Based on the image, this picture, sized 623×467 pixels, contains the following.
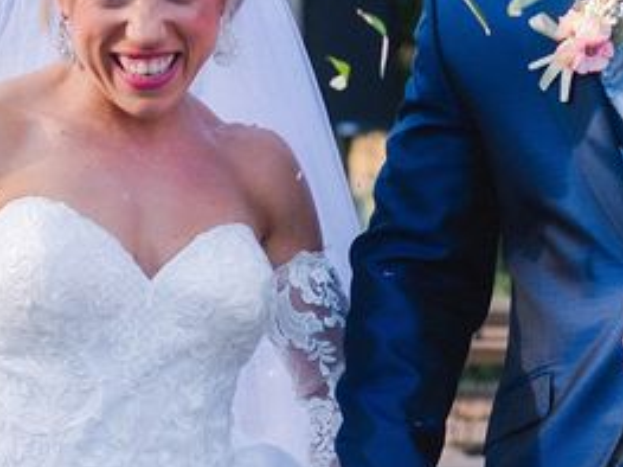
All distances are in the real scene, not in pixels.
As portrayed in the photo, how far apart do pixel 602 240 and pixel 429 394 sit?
0.41m

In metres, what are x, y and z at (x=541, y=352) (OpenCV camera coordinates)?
(0.36, 0.18, 3.69)

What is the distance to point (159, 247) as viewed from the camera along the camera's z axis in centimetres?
394

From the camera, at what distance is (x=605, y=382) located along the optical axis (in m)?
3.56

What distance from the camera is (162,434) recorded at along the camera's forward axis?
12.8 feet

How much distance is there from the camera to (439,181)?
12.7ft

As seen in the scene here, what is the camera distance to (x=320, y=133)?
4.43 metres

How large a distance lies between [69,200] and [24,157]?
0.11m

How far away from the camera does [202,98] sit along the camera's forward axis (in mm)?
4416

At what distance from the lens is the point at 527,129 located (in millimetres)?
3711

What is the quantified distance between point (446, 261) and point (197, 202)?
1.44ft

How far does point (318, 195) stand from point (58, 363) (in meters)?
0.68

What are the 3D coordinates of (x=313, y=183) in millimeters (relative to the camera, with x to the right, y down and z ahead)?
(4, -91, 4337)

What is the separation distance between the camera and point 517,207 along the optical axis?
3.75 m

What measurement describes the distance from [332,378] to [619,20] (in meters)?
0.90

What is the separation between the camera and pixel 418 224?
3.88 metres

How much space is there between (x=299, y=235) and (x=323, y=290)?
105 mm

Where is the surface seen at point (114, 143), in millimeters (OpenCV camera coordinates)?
(-329, -151, 3979)
